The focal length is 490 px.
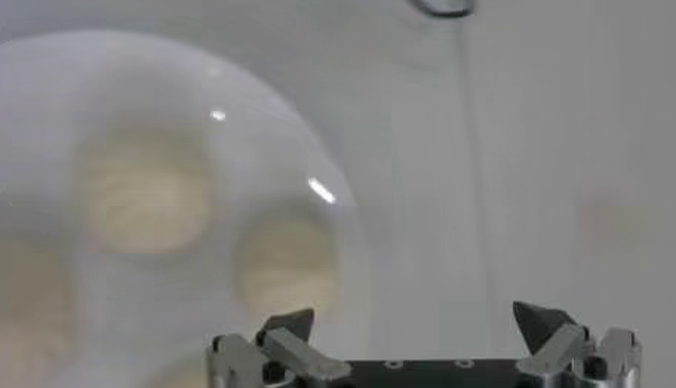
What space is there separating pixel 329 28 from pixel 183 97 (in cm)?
17.6

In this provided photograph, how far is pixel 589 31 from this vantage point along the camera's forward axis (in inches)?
19.64

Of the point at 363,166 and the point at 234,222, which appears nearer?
the point at 234,222

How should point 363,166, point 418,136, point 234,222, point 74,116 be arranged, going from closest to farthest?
point 74,116
point 234,222
point 363,166
point 418,136

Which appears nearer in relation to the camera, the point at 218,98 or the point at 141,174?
the point at 141,174

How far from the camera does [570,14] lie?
51.7 centimetres

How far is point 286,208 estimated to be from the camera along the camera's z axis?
0.40 meters

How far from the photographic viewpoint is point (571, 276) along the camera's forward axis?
0.51m

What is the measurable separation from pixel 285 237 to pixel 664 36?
0.40 m

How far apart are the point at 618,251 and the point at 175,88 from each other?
43.1cm

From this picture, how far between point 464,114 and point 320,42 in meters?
0.22

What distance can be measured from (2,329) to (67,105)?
0.13 m

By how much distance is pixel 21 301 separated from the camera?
28.1 cm

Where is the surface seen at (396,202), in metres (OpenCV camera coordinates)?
(0.059, 0.008, 0.487)

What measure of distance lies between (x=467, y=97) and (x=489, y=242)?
0.18 meters

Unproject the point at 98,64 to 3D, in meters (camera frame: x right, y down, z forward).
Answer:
(-0.142, -0.078, 0.313)

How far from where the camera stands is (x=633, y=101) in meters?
0.46

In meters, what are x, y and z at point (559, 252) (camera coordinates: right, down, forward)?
(0.245, 0.065, 0.517)

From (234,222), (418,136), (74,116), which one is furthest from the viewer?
(418,136)

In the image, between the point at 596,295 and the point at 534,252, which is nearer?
the point at 596,295

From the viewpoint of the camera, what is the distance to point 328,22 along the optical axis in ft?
1.53

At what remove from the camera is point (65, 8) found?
32.5cm

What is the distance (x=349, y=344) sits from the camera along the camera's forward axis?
410 millimetres
